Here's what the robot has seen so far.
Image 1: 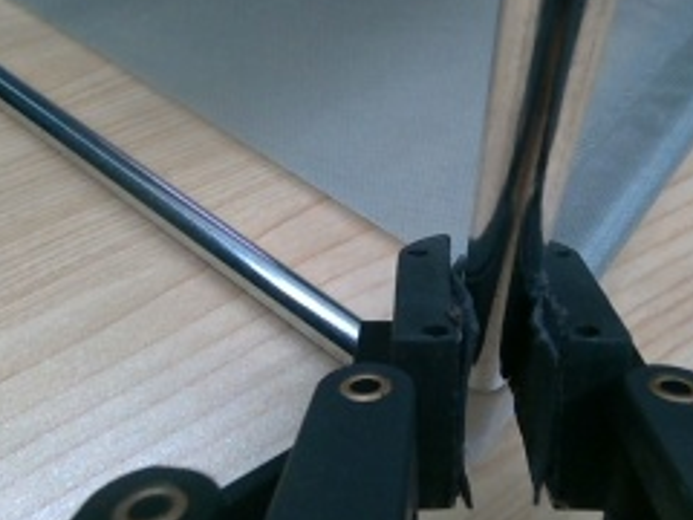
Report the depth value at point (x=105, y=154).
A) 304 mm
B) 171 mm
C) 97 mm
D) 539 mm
B
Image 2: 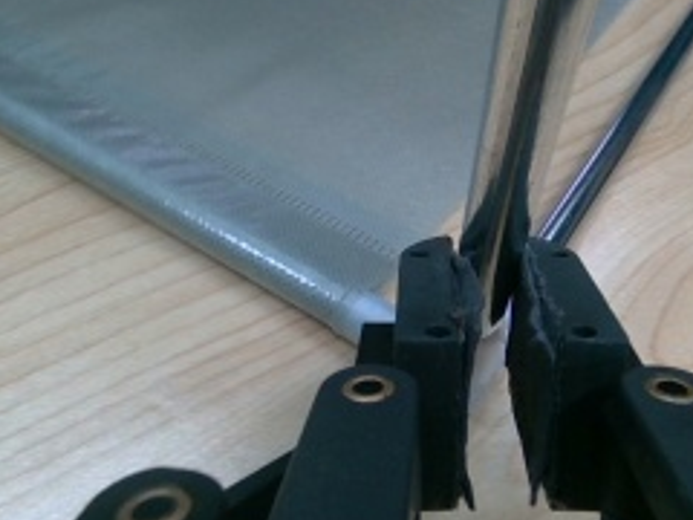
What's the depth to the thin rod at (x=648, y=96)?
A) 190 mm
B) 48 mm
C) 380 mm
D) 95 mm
A
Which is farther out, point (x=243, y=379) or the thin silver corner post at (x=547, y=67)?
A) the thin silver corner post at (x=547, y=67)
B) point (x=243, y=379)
B
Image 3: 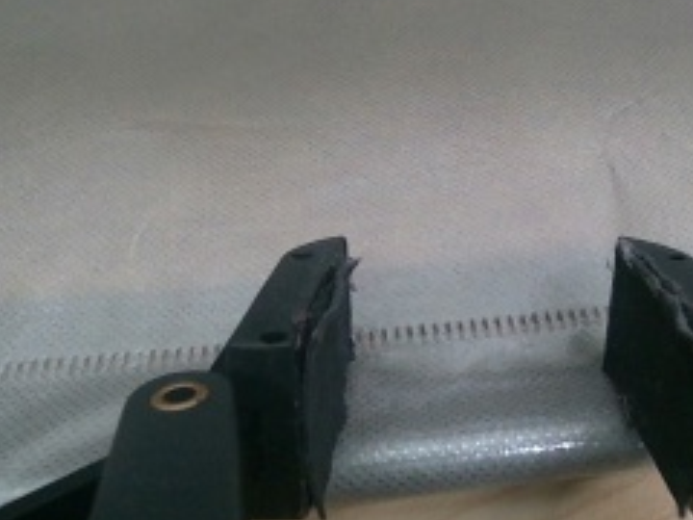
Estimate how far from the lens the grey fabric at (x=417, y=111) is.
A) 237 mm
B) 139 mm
B
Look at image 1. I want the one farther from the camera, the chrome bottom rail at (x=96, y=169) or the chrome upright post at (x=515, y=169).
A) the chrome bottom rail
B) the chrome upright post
A
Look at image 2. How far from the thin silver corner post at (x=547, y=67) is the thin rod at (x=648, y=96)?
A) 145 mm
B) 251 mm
A
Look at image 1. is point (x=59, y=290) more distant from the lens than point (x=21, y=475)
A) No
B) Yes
B
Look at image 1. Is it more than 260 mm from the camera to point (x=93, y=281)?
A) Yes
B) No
B
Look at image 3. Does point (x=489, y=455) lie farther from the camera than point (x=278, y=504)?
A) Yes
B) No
A
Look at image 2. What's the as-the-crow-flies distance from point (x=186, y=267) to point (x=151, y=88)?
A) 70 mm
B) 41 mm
A
